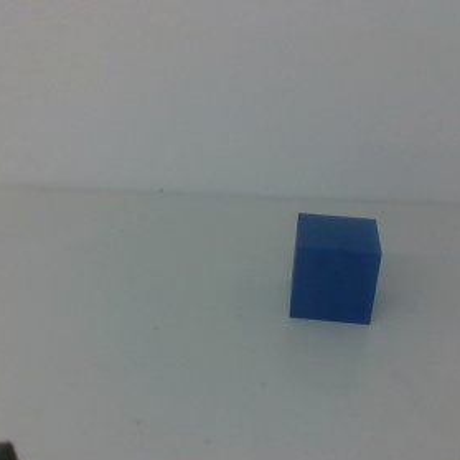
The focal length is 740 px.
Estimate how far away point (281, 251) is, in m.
0.554
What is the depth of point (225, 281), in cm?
51.4
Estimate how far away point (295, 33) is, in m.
0.574
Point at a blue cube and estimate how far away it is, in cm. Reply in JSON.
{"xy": [337, 239], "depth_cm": 44.8}
